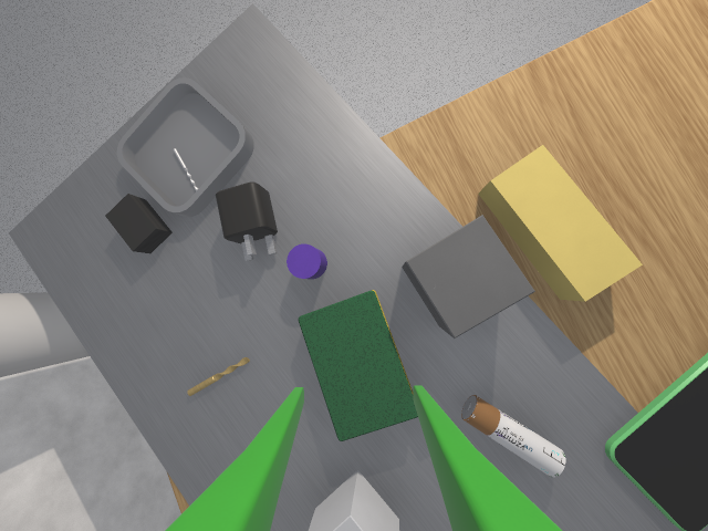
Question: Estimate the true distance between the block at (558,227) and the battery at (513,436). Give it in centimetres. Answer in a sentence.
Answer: The distance from the block at (558,227) to the battery at (513,436) is 15.3 centimetres.

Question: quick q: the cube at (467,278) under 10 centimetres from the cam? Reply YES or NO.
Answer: NO

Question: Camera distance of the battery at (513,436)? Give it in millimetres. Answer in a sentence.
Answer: The battery at (513,436) sits 208 millimetres from the camera.

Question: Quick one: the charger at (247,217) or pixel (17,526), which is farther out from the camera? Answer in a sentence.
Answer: Of pixel (17,526) and the charger at (247,217), the more remote from the camera is pixel (17,526).

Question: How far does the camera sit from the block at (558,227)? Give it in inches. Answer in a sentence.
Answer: Looking through the camera, the block at (558,227) is about 8.1 inches away.

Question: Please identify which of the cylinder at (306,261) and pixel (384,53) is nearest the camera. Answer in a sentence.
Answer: Between the cylinder at (306,261) and pixel (384,53), the lens is nearest to the cylinder at (306,261).

